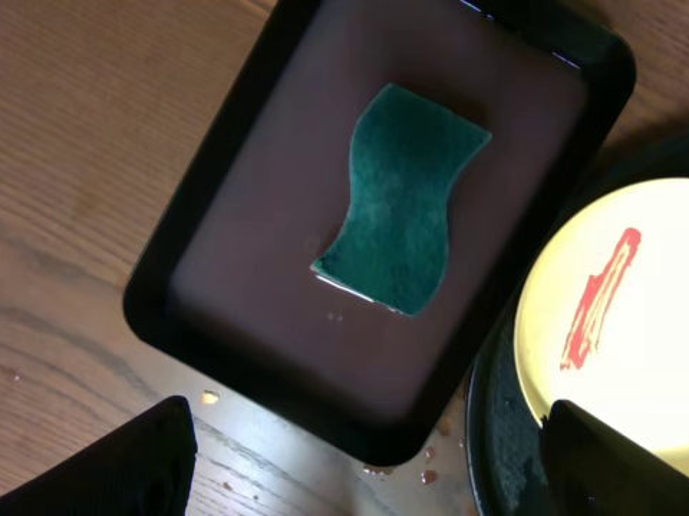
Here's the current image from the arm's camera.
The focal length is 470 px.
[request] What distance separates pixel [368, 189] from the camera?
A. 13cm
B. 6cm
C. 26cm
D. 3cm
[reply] C
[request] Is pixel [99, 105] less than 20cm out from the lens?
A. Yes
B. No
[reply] B
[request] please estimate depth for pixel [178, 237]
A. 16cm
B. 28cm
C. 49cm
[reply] B
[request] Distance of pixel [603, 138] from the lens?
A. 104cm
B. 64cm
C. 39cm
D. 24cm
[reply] D
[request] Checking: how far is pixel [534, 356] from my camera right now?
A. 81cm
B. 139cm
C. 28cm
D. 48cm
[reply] C
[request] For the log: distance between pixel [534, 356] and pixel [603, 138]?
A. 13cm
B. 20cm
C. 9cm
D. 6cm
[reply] A
